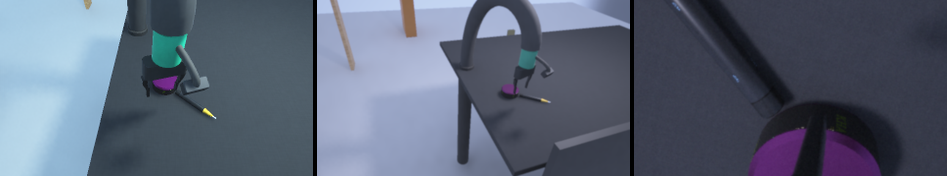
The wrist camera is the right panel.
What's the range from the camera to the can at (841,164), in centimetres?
21.8
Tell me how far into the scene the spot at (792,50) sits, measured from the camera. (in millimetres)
223
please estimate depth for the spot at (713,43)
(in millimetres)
208
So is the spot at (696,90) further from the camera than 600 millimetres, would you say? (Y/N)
N
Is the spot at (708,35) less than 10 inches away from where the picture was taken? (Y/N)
Y
